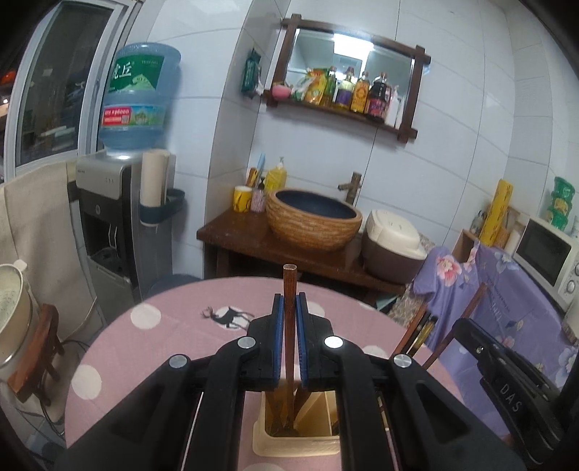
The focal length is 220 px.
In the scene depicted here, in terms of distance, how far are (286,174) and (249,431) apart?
102.5cm

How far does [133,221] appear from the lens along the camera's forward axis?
594 mm

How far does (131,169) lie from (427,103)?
51.14 inches

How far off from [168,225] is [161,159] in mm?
365

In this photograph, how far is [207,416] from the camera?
0.135 ft

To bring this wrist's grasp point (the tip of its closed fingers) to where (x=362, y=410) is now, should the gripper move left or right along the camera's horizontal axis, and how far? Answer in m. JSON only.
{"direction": "right", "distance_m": 0.020}

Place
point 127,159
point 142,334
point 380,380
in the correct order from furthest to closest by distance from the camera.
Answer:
point 127,159, point 142,334, point 380,380

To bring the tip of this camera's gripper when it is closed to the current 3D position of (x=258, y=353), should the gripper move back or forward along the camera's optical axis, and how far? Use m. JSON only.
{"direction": "back", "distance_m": 0.055}

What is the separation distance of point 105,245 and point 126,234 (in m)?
0.208

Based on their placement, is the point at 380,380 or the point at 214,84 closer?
the point at 380,380

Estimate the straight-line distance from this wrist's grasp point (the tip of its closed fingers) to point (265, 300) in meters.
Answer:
0.408

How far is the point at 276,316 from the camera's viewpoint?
9.8cm

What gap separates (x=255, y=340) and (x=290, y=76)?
1.188 metres

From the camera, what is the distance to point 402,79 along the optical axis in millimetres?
778

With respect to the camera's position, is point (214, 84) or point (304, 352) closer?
point (304, 352)

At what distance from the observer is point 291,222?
2.430ft

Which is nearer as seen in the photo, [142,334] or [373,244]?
[142,334]

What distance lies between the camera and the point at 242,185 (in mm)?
1113

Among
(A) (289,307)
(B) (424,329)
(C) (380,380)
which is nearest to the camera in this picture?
(C) (380,380)

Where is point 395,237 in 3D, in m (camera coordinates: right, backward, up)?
(0.329, -0.634, 0.017)

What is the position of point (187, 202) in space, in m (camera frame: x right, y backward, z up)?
(-0.402, -0.797, 0.159)

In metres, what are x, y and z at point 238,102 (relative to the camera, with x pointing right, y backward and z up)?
(-0.205, -0.743, 0.560)

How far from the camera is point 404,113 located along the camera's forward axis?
82.6cm

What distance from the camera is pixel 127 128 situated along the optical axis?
1.583ft

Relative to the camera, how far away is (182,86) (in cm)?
60.4

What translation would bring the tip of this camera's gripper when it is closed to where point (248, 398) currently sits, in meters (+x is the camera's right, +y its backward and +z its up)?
(-0.066, -0.159, -0.216)

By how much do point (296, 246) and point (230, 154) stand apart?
18.65 inches
